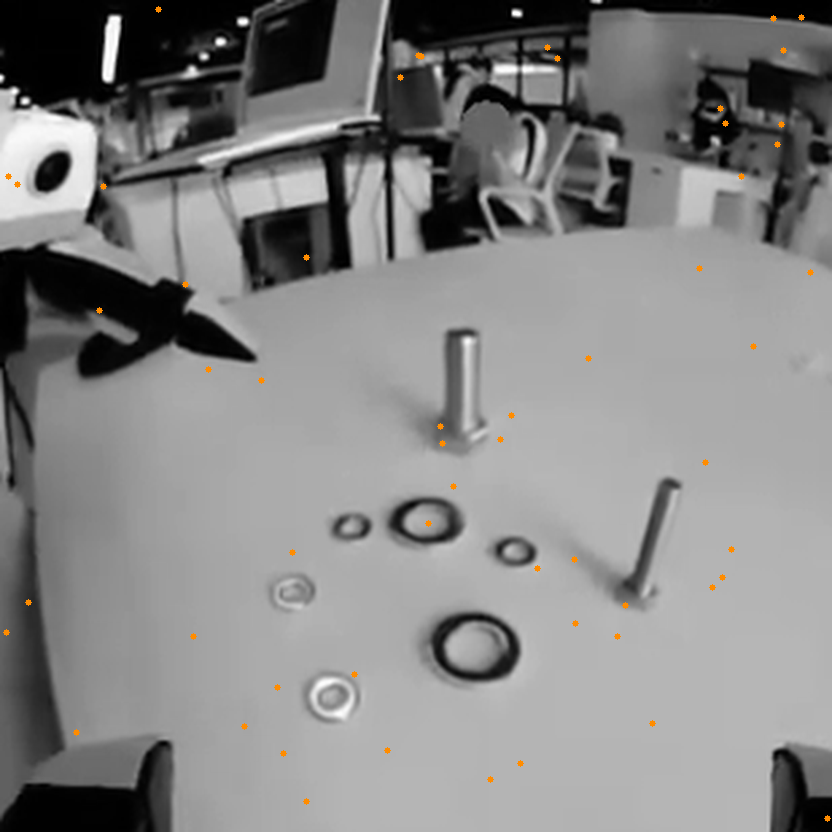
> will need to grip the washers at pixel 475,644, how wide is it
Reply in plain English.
Maybe 3.3cm.
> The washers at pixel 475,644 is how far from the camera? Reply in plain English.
It's 21.5cm away.
